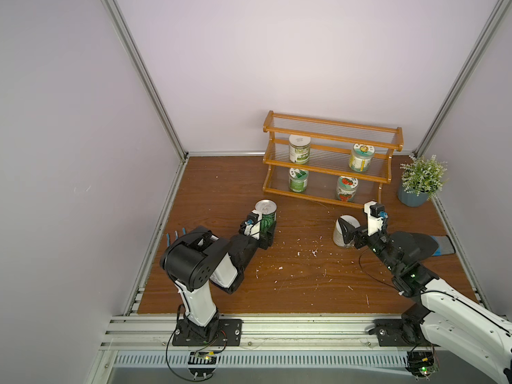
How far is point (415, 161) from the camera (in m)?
0.968
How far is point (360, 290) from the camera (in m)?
0.828
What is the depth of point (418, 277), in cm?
60.1
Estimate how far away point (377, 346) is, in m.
0.727
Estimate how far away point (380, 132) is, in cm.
90.5
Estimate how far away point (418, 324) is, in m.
0.630
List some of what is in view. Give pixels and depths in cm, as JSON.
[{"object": "strawberry seed can", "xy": [346, 191], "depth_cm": 98.5}, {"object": "yellow green lidded seed jar", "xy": [361, 157], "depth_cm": 90.6}, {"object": "white green seed can", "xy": [299, 145], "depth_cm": 91.9}, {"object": "green seed can", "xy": [298, 178], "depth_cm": 101.2}, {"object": "wooden three-tier shelf", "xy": [332, 162], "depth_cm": 99.0}, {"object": "aluminium rail frame", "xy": [269, 341], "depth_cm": 74.0}]
